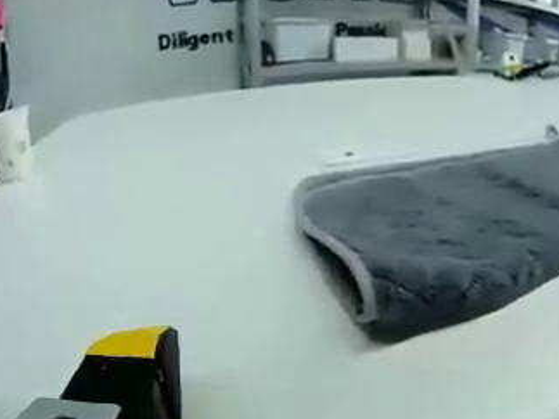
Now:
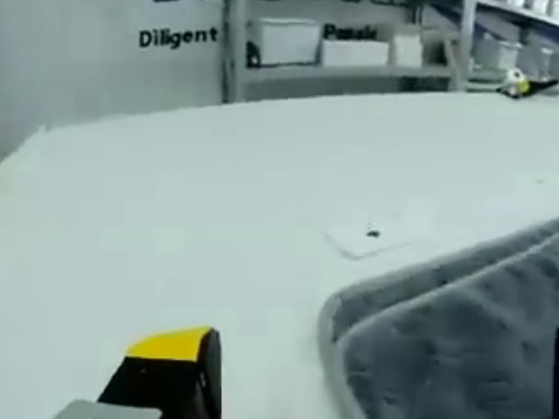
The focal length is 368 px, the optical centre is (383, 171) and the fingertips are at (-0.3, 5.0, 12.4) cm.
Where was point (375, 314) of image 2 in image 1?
[336, 184]
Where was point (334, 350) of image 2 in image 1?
[301, 200]
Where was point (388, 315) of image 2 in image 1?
[344, 185]
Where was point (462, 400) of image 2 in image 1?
[385, 225]
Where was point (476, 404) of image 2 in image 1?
[394, 225]
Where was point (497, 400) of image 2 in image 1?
[411, 226]
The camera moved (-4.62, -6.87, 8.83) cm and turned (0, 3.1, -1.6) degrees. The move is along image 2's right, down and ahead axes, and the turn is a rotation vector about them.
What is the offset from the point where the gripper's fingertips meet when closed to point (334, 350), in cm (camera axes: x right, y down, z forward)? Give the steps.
Same point in image 1: (301, 200)
Lens distortion: too large to triangulate
Depth ≈ 16.1 cm
Right of the camera ≈ -2.4 cm
Down from the camera ≈ 8.6 cm
From the fingertips = (right, down, depth) - fingertips = (-2.4, 8.6, 16.1) - (-0.3, 5.0, 12.4) = (-2.1, 3.6, 3.7) cm
If I closed now, would that point be between the fingertips? no
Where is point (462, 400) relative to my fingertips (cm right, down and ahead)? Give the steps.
Same point in image 1: (385, 225)
Lens distortion: too large to triangulate
Depth ≈ 13.5 cm
Right of the camera ≈ 3.5 cm
Down from the camera ≈ 10.0 cm
From the fingertips = (right, down, depth) - fingertips = (3.5, 10.0, 13.5) - (-0.3, 5.0, 12.4) = (3.8, 5.0, 1.1) cm
If I closed now, would that point be between the fingertips? no
